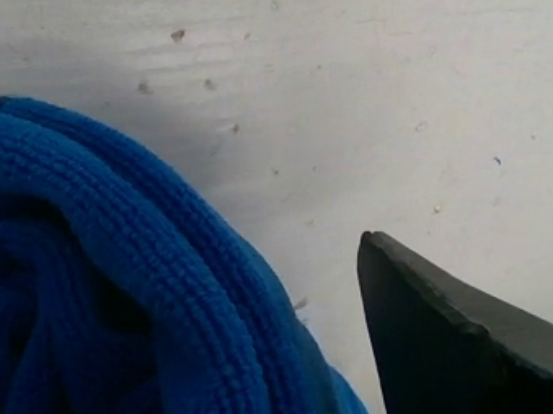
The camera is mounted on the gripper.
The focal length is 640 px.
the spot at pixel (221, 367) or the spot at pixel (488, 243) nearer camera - the spot at pixel (221, 367)
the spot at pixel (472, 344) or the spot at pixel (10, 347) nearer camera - the spot at pixel (472, 344)
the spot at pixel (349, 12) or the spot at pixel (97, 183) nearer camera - the spot at pixel (97, 183)
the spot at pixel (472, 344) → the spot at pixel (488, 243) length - 7.0 in
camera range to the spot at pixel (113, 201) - 4.1 in
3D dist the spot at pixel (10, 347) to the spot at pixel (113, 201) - 1.4 in
